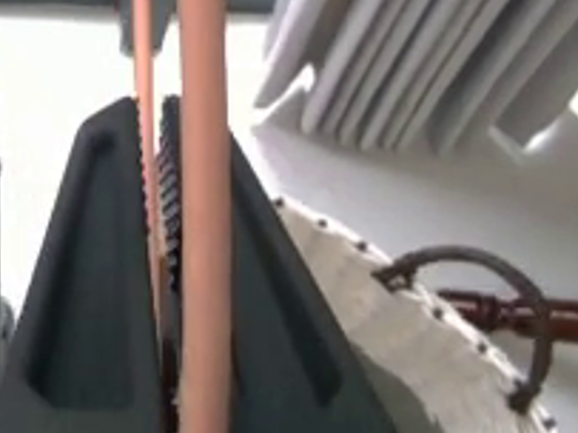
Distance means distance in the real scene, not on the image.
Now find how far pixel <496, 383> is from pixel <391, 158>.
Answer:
0.7 metres
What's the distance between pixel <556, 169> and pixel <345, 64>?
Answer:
0.4 metres
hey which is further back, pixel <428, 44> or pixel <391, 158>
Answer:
Pixel <391, 158>
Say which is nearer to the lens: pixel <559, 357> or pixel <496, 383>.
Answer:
Pixel <496, 383>
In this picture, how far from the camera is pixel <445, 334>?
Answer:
0.8 metres
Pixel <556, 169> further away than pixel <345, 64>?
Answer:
Yes
